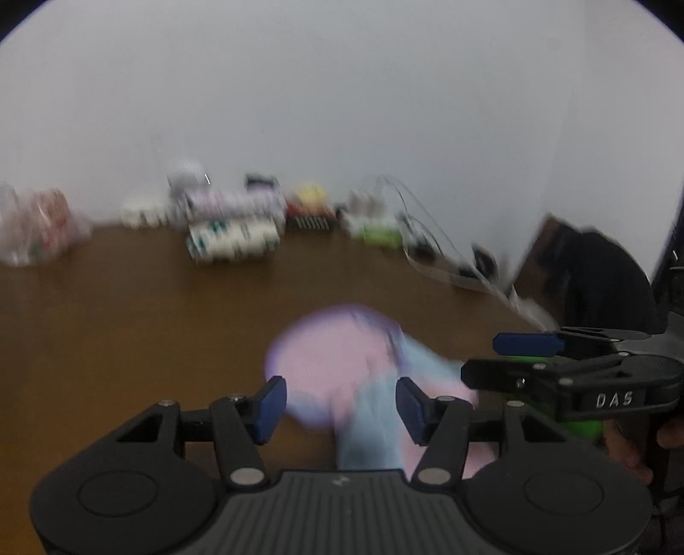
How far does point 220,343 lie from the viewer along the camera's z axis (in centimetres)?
32.0

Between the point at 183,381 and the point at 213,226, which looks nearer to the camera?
the point at 183,381

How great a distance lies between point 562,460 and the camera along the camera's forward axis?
55mm

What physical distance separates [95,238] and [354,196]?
1.834ft

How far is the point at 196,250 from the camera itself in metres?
0.419

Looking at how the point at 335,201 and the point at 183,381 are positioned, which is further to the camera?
the point at 335,201

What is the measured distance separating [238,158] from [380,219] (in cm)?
35.3

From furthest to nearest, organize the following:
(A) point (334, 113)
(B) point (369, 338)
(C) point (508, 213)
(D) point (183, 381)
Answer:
(C) point (508, 213) > (A) point (334, 113) > (B) point (369, 338) > (D) point (183, 381)

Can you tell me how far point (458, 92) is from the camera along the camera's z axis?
69.6 cm

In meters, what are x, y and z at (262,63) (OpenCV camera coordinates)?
(-0.164, -0.500, 0.494)

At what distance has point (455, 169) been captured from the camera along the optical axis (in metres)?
0.849

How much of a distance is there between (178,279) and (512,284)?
36.88 inches

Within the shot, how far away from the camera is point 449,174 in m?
0.853

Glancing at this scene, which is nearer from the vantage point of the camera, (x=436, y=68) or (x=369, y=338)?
(x=369, y=338)

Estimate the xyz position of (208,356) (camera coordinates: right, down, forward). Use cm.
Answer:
(-13.6, 5.1, 29.9)

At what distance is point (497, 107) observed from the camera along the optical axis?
76.8cm

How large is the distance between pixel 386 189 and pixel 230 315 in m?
0.600

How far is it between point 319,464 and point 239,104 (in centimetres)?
65.0

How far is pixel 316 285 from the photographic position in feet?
1.538

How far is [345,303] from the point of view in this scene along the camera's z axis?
0.443 m

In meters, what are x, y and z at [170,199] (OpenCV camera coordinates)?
(-0.351, -0.220, 0.556)

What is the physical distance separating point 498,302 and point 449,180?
0.477 meters

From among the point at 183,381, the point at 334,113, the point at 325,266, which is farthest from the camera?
the point at 334,113
